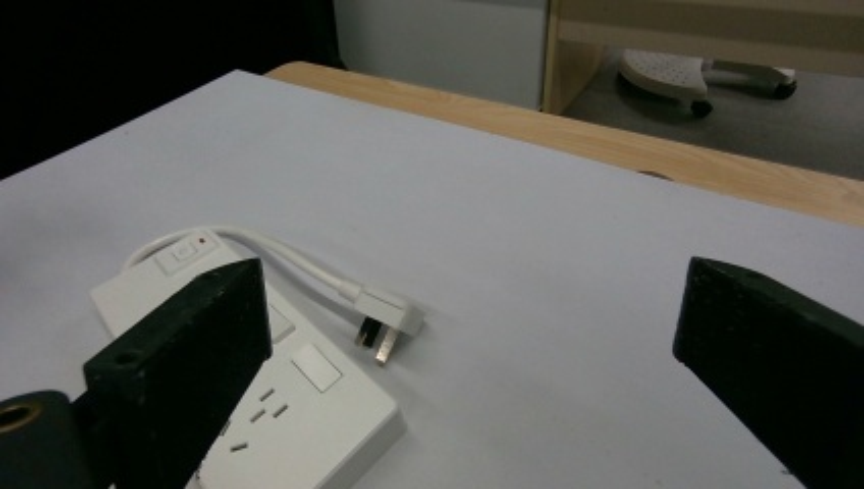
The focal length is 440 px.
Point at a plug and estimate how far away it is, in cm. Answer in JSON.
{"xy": [392, 312], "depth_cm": 24.2}
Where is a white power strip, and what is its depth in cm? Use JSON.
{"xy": [316, 422], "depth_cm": 20.8}
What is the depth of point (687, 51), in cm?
122.7
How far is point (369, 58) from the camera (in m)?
1.663
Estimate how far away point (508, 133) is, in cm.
46.4
